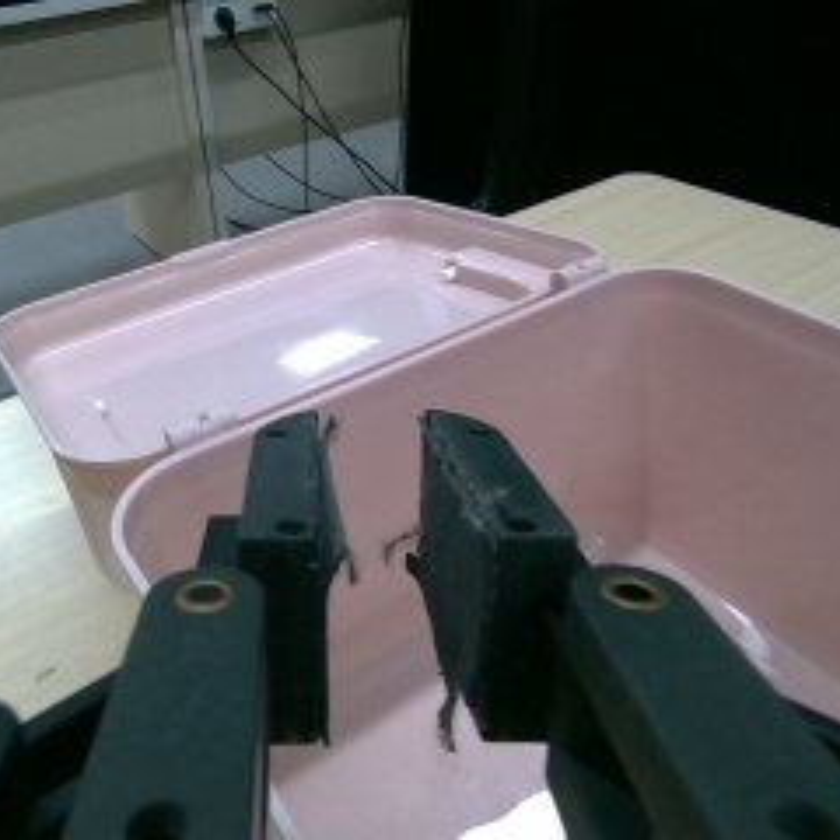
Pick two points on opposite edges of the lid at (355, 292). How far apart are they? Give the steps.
True size ≈ 22.2 cm
Opposite edges: (26, 402), (541, 231)
Size in pixels = √((541 − 26)² + (402 − 231)²) = 543 px
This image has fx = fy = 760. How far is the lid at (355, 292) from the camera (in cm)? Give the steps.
Depth = focal length × true size ÷ size in pixels = 760 × 22.2 ÷ 543 = 31.1 cm
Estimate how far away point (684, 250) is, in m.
0.540
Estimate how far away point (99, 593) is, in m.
0.330
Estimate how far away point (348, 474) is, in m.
0.236
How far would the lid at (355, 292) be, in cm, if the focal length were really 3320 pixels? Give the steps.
Depth = focal length × true size ÷ size in pixels = 3320 × 22.2 ÷ 543 = 135.7 cm
